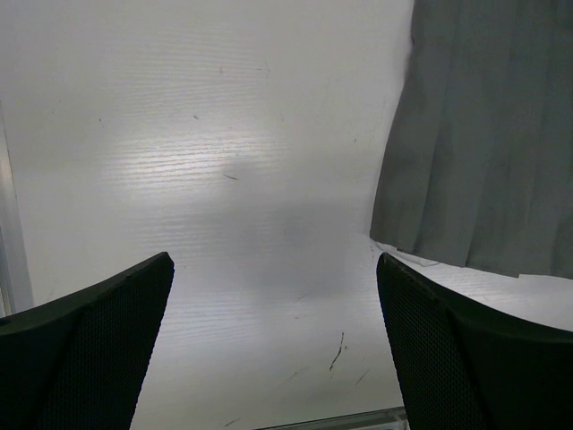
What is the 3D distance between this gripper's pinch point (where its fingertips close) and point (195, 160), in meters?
0.178

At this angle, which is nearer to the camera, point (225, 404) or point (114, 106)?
point (114, 106)

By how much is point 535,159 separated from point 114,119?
38.5 cm

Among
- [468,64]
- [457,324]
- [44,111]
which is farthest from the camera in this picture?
[468,64]

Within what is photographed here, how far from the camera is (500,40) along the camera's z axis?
1.053ft

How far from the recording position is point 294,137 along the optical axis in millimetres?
308

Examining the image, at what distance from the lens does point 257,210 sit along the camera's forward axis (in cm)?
31.1

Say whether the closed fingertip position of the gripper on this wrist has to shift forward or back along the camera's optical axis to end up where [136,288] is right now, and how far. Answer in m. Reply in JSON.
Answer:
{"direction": "back", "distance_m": 0.037}

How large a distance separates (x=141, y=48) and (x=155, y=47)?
11 millimetres

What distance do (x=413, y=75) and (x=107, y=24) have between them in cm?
26.0

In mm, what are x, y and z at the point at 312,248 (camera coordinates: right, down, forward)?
(23, 28, 323)

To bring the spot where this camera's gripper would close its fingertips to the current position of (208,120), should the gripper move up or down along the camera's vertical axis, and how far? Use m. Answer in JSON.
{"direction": "up", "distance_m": 0.099}

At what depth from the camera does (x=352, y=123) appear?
12.34 inches

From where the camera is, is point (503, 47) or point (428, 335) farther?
point (503, 47)

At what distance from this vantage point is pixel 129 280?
0.357 ft

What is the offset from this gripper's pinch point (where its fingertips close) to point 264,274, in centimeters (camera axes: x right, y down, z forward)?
(-1.4, 3.4, 17.0)

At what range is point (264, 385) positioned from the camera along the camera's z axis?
33.3cm

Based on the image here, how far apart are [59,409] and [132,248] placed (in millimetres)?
239

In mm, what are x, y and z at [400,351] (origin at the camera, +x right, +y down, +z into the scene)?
(37, 43, 114)

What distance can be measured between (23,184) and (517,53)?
0.449 m

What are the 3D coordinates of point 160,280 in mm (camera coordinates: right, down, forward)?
(-48, 24, 133)

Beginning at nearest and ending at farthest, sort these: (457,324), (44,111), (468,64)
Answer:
1. (457,324)
2. (44,111)
3. (468,64)

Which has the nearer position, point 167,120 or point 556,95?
point 167,120

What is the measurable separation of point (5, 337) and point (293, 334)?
0.288 m

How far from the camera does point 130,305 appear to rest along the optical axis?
108 mm

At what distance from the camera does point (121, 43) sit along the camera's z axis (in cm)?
28.0

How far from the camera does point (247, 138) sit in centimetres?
30.3
